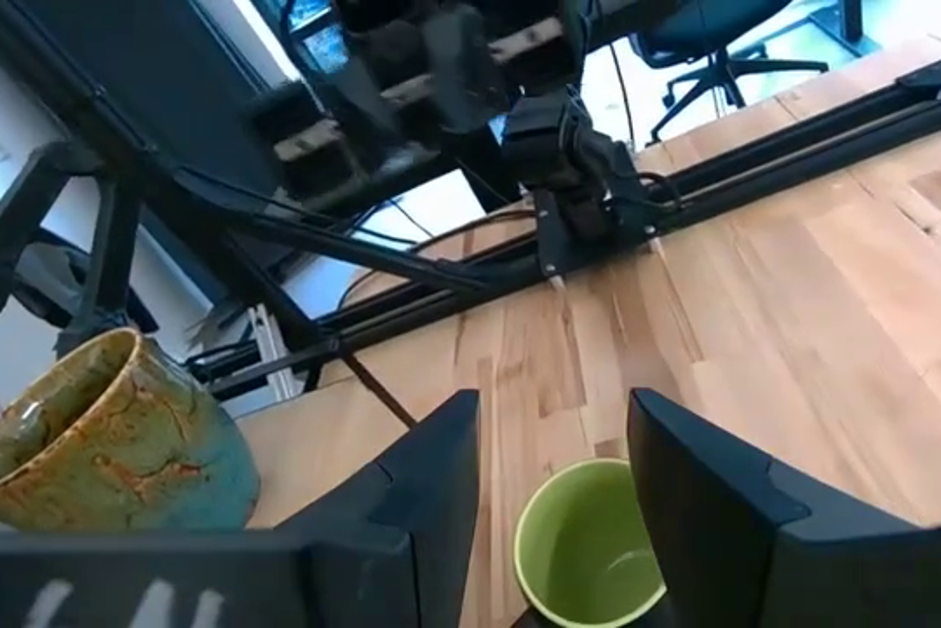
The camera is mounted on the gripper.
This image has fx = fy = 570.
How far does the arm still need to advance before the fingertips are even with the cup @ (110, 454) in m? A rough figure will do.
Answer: 0.12
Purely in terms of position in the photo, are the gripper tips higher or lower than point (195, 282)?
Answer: lower
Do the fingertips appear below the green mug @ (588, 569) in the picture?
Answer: no
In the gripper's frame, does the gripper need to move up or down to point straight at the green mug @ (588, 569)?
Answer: down
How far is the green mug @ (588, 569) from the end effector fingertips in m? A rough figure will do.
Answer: 0.27
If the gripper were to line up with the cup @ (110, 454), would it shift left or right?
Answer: left
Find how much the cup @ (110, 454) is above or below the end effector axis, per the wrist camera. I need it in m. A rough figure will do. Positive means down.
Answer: +0.09
